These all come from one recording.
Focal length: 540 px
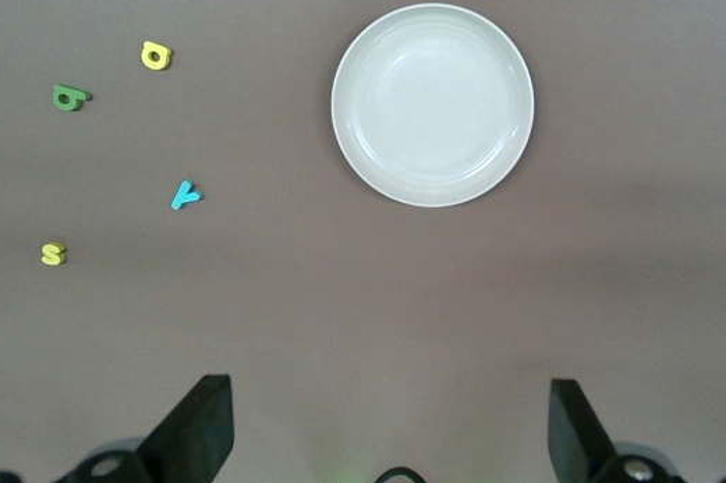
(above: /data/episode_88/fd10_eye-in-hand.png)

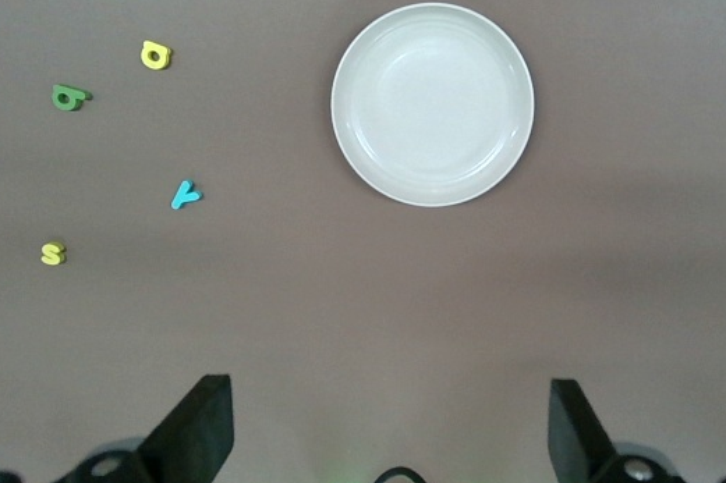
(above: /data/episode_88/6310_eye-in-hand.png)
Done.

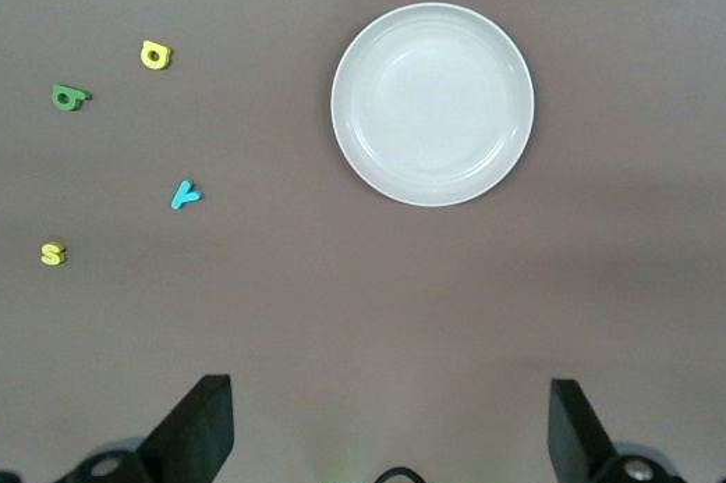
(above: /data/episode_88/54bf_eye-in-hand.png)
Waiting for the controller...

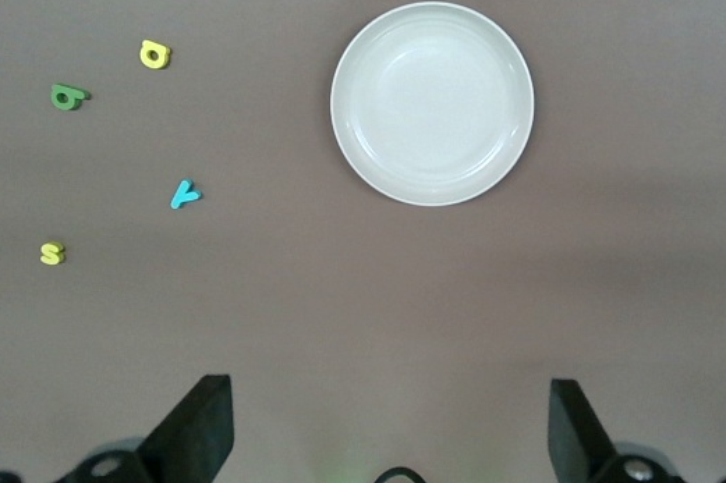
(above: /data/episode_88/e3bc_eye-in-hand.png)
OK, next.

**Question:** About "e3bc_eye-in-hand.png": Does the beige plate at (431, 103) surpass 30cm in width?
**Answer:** No

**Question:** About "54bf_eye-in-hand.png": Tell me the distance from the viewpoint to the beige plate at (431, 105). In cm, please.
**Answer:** 54.4

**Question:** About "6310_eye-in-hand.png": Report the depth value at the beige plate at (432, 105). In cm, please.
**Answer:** 54.4

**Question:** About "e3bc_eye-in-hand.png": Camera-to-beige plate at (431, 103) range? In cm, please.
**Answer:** 54.3

